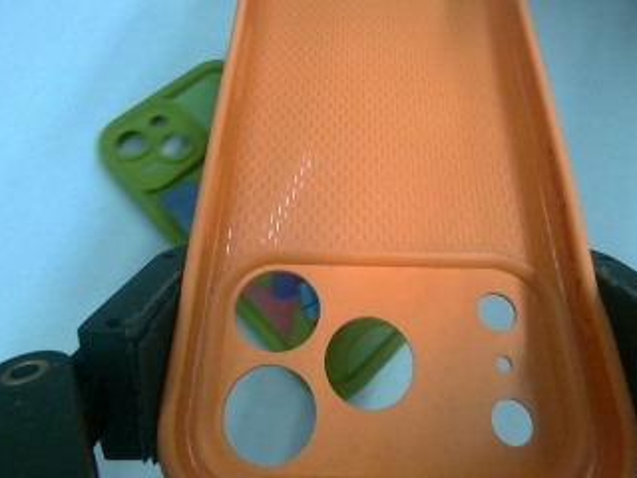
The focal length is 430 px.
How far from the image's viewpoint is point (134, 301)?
0.07m

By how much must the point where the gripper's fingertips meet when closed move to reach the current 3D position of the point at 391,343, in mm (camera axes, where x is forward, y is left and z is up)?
(47, -12, -32)

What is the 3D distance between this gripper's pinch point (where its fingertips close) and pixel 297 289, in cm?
5.9

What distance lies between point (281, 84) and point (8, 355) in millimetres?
148

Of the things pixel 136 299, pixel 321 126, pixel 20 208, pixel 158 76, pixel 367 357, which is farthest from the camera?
pixel 158 76

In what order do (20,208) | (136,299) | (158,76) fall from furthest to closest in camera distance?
(158,76), (20,208), (136,299)

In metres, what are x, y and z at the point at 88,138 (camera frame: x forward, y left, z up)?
(0.200, 0.104, 0.045)

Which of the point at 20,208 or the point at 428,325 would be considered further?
the point at 20,208

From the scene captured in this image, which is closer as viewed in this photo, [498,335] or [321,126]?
[498,335]

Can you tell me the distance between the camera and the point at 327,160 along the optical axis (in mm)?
93

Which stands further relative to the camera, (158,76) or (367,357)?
(158,76)

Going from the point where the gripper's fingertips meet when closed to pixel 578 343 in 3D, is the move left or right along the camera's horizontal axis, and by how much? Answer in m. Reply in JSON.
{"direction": "right", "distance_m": 0.030}

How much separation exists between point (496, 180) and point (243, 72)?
0.06 metres

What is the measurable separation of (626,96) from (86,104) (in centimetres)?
27.1

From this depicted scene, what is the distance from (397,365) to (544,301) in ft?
0.32

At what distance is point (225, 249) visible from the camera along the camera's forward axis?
8.4cm

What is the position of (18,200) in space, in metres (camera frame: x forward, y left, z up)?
(0.189, 0.127, 0.016)

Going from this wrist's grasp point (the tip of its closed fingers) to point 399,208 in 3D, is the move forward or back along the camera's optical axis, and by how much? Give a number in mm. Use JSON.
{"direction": "back", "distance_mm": 26}

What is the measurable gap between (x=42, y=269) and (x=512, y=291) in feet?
0.58

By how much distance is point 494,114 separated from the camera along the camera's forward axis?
0.320ft

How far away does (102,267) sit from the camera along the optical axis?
17.9 cm

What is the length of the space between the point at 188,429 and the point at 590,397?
0.217 feet

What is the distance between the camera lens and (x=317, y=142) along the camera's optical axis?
0.10 m

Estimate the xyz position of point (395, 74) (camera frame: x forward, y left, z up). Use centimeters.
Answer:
(10.4, -1.9, 4.0)

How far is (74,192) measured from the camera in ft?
0.62

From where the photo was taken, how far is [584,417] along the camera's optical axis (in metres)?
0.07

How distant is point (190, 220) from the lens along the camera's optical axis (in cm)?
17.5
